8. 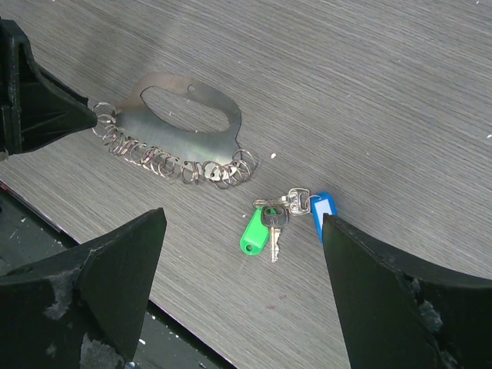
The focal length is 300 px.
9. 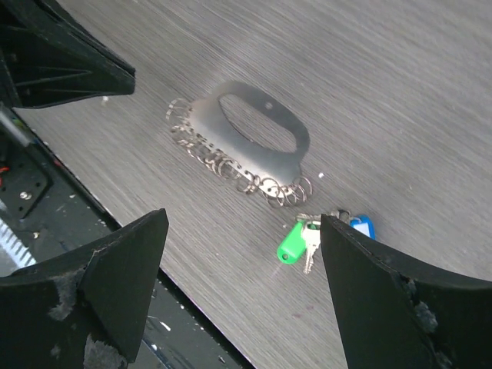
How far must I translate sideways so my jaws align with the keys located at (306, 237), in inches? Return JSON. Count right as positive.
{"right_in": 2.3}
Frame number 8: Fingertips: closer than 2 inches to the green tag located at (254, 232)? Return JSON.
{"value": false}
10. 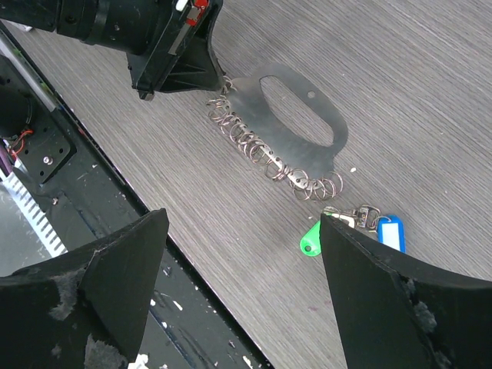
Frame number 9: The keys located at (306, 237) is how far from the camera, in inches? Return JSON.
{"value_in": 11.4}
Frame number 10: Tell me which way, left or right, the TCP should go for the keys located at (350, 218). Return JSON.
{"value": "right"}
